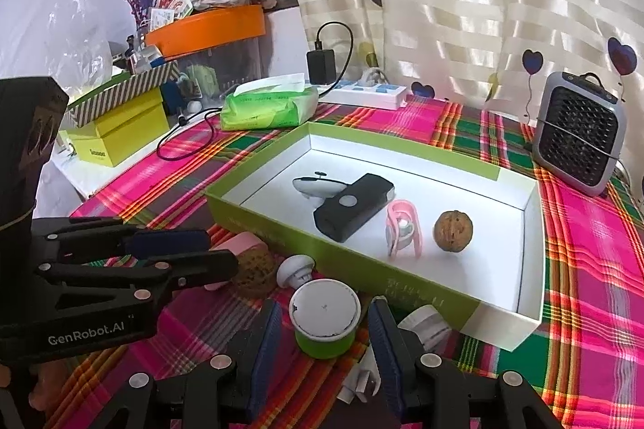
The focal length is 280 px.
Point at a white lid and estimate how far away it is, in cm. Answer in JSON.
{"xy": [325, 308], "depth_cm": 13.1}
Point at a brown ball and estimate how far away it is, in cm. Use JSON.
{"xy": [454, 228], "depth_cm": 17.7}
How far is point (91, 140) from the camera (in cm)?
35.9
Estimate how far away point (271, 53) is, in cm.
56.5
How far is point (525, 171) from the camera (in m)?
0.267
